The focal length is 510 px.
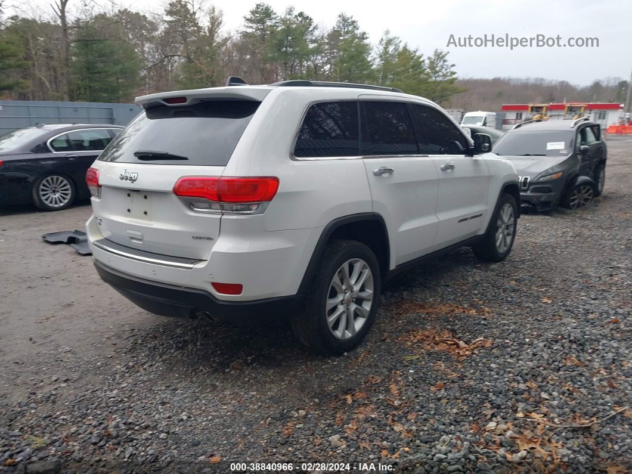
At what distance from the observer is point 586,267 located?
5.73 meters

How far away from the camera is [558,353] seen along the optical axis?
11.9 ft

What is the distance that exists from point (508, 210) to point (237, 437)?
443 cm

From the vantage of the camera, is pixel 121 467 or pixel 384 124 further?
pixel 384 124

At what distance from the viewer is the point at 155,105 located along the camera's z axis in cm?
372

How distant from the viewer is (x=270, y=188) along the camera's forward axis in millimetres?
3008

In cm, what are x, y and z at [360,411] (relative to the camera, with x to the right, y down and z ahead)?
(27, 106, 307)

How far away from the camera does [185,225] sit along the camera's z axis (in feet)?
10.2

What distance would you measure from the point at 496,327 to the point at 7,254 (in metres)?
5.88

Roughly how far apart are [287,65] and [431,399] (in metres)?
31.6

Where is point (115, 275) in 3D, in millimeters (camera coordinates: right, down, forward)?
(-1414, 269, 3563)

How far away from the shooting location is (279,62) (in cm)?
3183

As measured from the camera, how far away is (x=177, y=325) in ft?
14.2

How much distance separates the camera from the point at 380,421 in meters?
2.97

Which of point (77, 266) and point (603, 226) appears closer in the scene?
point (77, 266)

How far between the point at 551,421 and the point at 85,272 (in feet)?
16.4

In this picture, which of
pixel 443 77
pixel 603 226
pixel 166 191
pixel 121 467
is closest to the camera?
pixel 121 467

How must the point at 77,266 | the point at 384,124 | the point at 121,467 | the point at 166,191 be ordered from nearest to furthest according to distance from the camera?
the point at 121,467, the point at 166,191, the point at 384,124, the point at 77,266

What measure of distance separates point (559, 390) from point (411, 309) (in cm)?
156

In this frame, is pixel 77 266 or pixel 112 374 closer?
pixel 112 374

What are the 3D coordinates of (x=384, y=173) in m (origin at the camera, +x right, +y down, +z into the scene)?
(0.52, -0.49, 3.86)

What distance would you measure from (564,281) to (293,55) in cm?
2937

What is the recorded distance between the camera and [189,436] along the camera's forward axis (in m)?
2.89
